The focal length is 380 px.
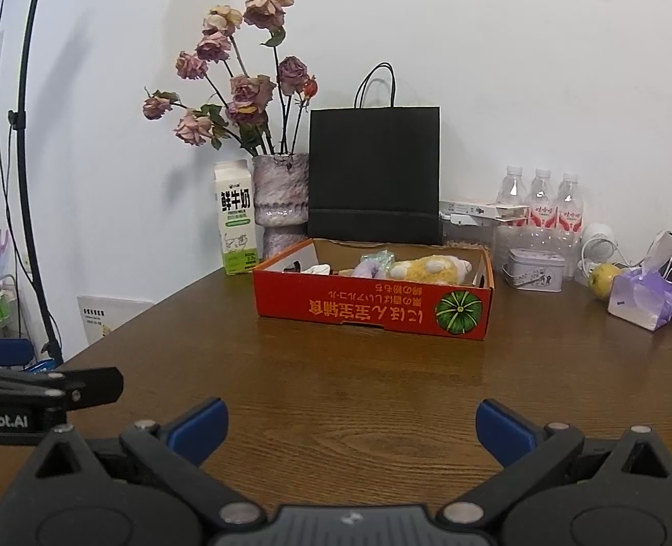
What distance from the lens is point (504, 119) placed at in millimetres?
698

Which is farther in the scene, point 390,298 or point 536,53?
point 536,53

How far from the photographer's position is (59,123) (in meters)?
1.020

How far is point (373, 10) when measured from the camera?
2.306 ft

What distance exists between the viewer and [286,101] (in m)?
0.670

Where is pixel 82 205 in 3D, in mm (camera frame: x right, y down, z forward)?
(-862, -252, 1076)

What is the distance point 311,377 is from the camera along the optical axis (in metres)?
0.394

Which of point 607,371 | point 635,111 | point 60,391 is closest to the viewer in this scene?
point 60,391

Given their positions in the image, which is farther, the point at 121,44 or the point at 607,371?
the point at 121,44

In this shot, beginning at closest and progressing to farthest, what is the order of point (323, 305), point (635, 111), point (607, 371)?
1. point (607, 371)
2. point (323, 305)
3. point (635, 111)

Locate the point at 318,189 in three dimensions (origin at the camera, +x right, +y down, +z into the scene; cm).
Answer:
(-3.4, -16.5, 73.8)

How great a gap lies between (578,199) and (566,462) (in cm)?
77.9

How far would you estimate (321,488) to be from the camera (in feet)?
0.801

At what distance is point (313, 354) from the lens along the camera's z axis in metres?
0.445

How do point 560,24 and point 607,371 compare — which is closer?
point 607,371

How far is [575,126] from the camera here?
65.1 cm

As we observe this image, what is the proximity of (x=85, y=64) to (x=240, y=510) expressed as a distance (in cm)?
142.4

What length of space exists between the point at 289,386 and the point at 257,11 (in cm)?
53.5

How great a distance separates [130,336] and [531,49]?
92.5 cm

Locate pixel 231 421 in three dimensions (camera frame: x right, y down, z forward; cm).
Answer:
(-9.7, 13.4, 32.2)

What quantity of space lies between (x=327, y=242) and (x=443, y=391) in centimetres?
43.3

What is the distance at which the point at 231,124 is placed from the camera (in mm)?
776

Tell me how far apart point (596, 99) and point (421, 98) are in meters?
0.391
